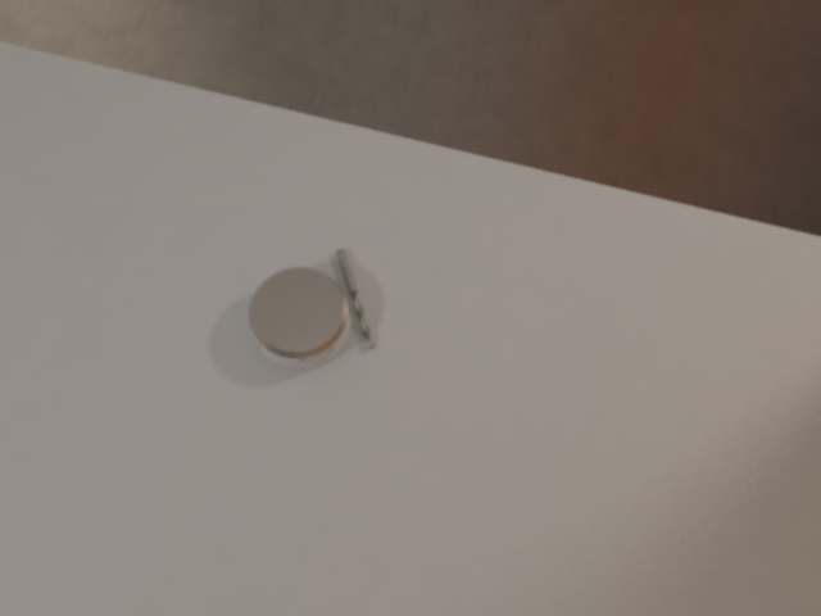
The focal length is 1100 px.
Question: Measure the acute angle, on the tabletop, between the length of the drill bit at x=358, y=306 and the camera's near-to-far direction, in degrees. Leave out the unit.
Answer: 17

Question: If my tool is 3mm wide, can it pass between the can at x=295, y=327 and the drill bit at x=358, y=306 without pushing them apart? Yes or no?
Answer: Yes

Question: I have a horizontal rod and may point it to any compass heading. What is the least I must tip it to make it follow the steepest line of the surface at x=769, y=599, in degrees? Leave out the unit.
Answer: 0

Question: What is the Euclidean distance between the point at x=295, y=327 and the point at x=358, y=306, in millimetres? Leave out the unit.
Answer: 67

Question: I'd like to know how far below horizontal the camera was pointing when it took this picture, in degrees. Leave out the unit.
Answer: 66

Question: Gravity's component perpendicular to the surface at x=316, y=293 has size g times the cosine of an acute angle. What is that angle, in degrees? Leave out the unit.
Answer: 0

